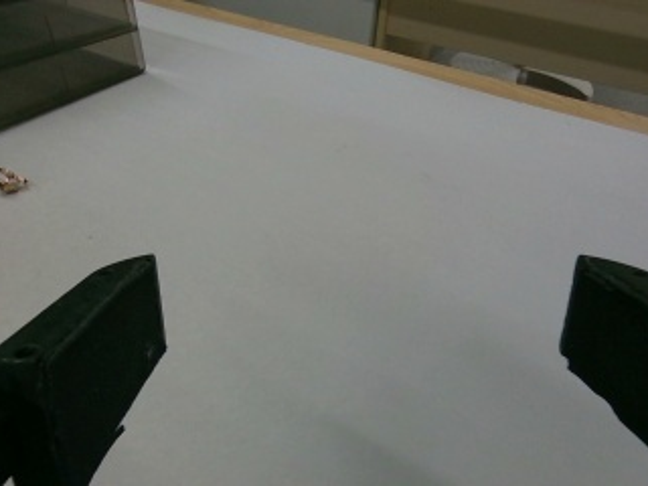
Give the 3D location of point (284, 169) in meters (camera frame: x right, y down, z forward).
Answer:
(-0.024, -0.044, 0.261)

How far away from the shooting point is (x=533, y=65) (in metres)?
1.257

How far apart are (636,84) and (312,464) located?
4.669 feet

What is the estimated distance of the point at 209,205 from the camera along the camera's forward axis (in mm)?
232

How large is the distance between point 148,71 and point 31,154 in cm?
13.5

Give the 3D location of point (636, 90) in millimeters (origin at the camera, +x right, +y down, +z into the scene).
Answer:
(843, -413, 1182)

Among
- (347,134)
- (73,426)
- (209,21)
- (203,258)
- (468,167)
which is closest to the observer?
(73,426)

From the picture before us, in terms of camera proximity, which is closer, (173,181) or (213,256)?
(213,256)

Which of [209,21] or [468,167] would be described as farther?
[209,21]

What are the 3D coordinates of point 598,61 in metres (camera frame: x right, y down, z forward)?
(0.738, -0.488, 1.180)

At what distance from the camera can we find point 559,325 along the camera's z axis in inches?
7.31

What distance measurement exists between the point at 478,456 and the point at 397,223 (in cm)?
11.8

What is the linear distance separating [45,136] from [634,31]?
135.1 cm

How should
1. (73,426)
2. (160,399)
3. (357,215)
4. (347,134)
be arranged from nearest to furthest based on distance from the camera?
(73,426), (160,399), (357,215), (347,134)

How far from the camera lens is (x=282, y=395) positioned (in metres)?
0.155

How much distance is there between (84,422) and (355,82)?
34.6 centimetres

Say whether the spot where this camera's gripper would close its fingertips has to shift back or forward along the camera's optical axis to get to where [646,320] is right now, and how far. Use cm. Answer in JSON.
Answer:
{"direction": "back", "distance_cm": 4.1}

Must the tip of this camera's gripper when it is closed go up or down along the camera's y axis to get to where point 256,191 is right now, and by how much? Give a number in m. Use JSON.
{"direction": "up", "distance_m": 0.035}

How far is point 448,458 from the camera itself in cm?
14.2

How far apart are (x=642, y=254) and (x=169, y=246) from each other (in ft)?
0.773

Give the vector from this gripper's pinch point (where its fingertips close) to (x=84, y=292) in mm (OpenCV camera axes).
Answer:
(-48, 2, -40)

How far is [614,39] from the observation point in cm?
113.4

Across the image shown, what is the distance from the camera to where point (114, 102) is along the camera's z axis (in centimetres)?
31.3

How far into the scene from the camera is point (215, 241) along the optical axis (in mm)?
211

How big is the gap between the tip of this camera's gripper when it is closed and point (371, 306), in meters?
0.079

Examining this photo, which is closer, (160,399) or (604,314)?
(604,314)

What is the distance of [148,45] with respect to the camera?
15.74 inches
